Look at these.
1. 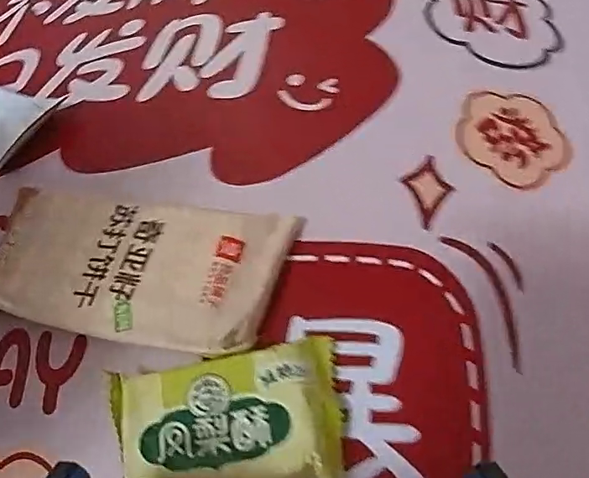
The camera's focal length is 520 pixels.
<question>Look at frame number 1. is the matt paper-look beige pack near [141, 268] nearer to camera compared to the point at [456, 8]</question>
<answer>yes</answer>
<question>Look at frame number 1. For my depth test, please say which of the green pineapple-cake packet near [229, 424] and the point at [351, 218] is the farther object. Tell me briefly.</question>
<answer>The point at [351, 218] is further.</answer>
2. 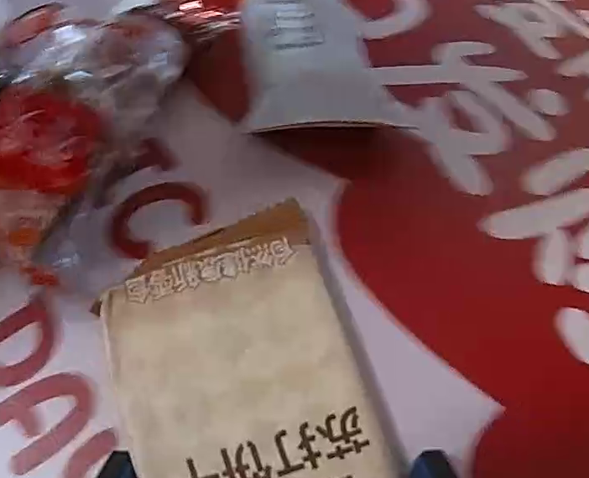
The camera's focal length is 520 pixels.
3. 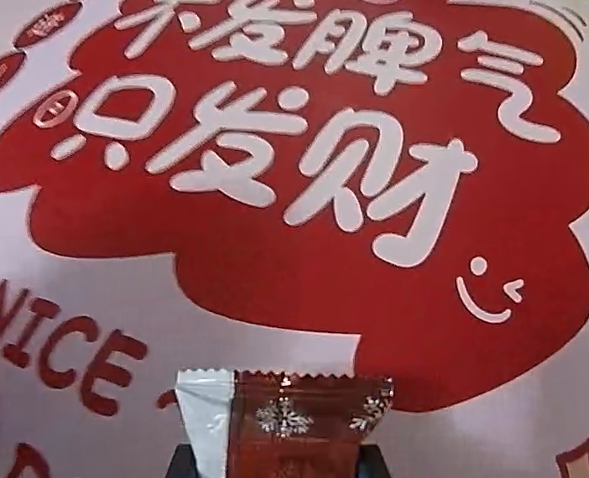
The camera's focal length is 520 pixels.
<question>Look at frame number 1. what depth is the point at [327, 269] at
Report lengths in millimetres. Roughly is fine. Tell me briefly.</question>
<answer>I'd estimate 181 millimeters.</answer>
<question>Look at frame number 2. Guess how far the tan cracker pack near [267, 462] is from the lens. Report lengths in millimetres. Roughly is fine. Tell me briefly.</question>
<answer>Close to 106 millimeters.</answer>
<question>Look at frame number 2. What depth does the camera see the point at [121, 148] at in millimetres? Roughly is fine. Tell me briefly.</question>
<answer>Somewhere near 140 millimeters.</answer>
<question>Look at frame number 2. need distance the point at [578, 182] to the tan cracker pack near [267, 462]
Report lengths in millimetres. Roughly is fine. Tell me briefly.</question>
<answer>They're about 147 millimeters apart.</answer>
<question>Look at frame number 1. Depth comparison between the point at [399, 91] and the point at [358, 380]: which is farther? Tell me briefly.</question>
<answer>The point at [399, 91] is the farther one.</answer>
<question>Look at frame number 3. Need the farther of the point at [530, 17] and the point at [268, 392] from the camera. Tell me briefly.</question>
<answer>The more distant is the point at [530, 17].</answer>
